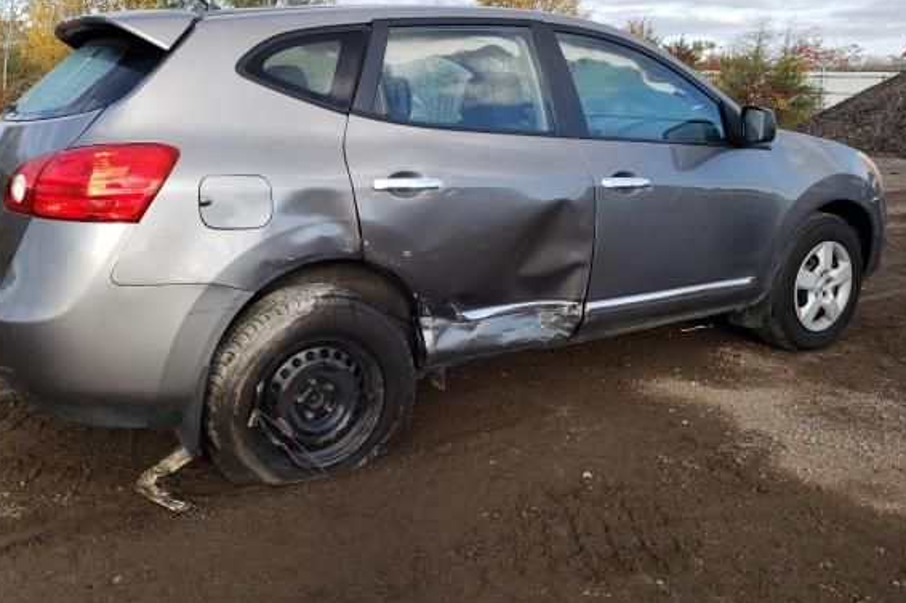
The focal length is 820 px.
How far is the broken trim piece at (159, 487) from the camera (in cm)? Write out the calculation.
Edges: (178, 447), (178, 512)
Real span ≈ 23.8 cm
Span in the image = 512 - 447 = 65 px
Depth = focal length * real span / span in the image = 820 * 23.8 / 65 = 300.2 cm
